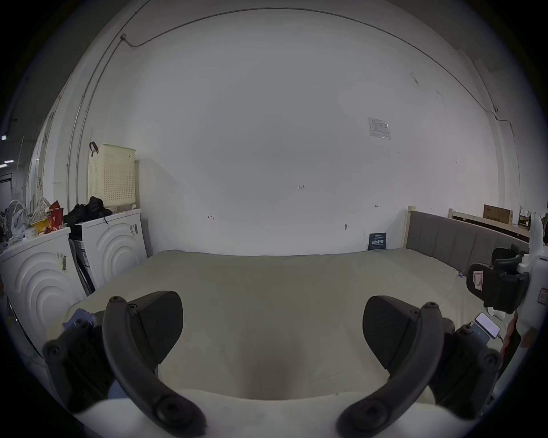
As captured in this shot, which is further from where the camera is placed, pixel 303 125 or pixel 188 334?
pixel 303 125

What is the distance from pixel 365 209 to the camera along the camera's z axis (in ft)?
3.61

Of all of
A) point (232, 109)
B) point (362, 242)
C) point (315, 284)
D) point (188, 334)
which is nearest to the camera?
point (188, 334)

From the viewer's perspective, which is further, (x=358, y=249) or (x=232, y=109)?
(x=358, y=249)

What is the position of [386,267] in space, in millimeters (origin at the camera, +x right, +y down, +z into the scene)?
(663, 283, 789)

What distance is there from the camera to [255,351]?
0.35 m

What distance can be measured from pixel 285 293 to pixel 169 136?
136.4cm

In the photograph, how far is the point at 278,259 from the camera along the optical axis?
1.04m

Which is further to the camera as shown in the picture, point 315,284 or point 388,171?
point 388,171

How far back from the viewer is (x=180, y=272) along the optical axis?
790 millimetres

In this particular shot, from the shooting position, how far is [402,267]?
0.75 meters

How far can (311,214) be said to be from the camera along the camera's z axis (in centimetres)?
110.6

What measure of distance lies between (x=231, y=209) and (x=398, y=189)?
1330mm

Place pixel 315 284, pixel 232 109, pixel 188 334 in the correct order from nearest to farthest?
pixel 188 334
pixel 315 284
pixel 232 109

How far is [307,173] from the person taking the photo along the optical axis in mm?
1062

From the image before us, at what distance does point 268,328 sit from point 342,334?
239mm

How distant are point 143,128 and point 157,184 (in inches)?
23.04

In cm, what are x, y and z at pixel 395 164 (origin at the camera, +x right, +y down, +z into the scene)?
(98.9, -45.3, 103.8)

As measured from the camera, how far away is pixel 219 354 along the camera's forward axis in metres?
0.33

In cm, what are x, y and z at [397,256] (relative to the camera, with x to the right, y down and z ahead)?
(86.7, 26.1, 90.6)

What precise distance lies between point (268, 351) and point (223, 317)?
0.698 feet

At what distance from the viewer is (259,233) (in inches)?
44.32

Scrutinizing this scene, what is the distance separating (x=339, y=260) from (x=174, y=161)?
4.557 ft
